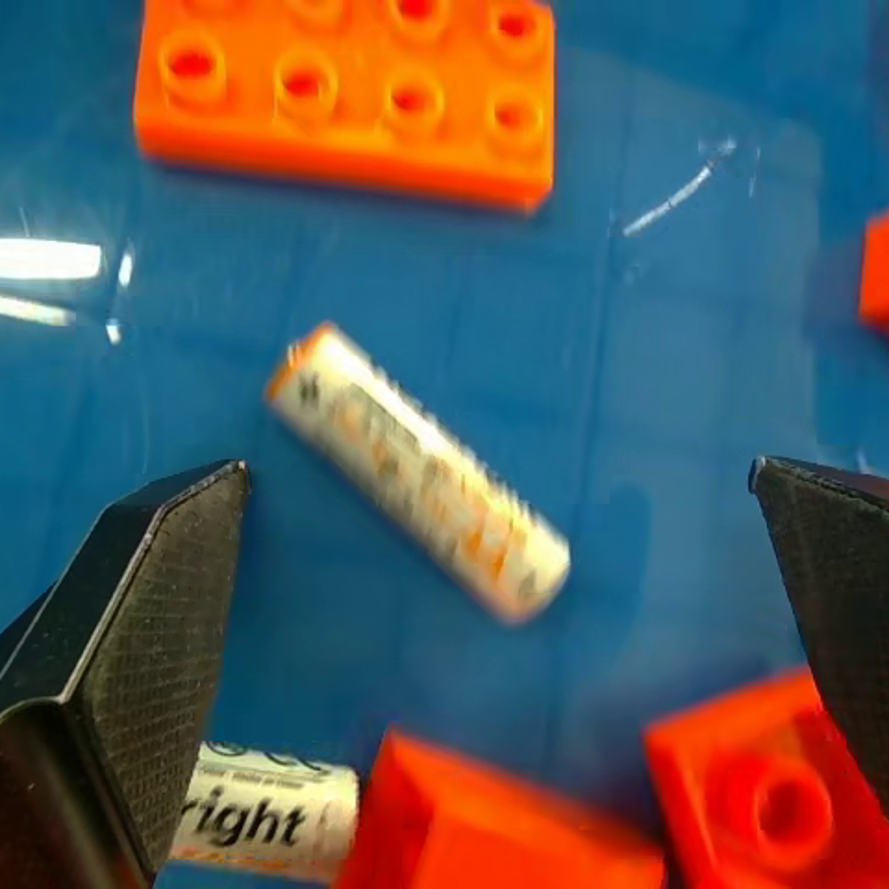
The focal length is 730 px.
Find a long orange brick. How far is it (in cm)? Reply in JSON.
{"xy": [349, 95], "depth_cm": 10.6}
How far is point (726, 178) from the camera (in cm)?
13.1
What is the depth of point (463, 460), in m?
0.105
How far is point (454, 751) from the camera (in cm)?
10.5
